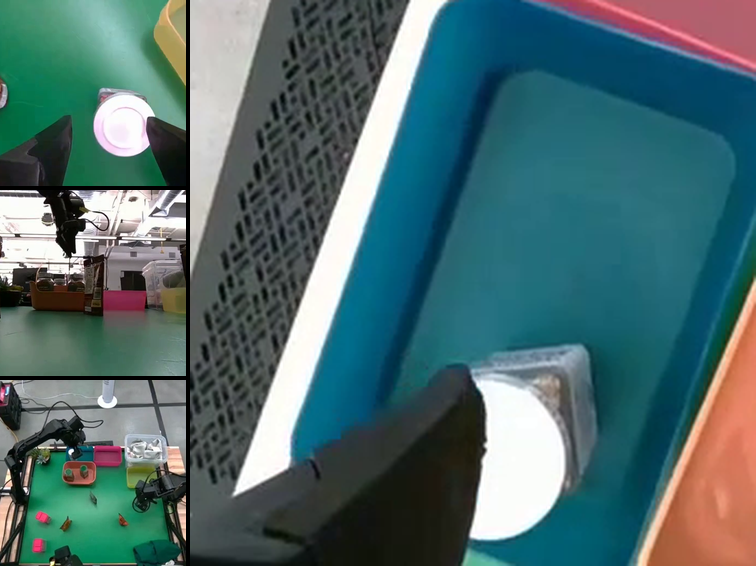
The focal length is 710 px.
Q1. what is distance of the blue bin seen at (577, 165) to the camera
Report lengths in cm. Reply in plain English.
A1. The image puts the blue bin seen at (577, 165) at a depth of 30 cm.

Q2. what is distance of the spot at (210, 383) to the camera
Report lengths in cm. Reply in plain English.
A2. The spot at (210, 383) sits 65 cm from the camera.

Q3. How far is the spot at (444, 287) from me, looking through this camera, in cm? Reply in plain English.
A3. The image puts the spot at (444, 287) at a depth of 32 cm.

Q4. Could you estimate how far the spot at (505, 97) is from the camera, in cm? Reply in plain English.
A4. In camera coordinates, the spot at (505, 97) has a depth of 30 cm.

